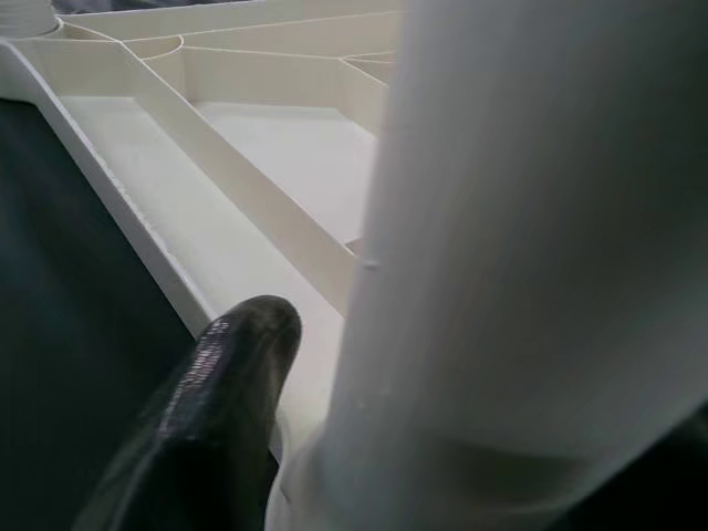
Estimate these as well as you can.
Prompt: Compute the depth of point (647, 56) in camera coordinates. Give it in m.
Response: 0.095

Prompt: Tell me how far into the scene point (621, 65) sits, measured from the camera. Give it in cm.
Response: 9.8

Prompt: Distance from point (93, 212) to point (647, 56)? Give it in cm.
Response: 18.9

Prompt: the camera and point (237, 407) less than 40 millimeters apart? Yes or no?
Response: No.

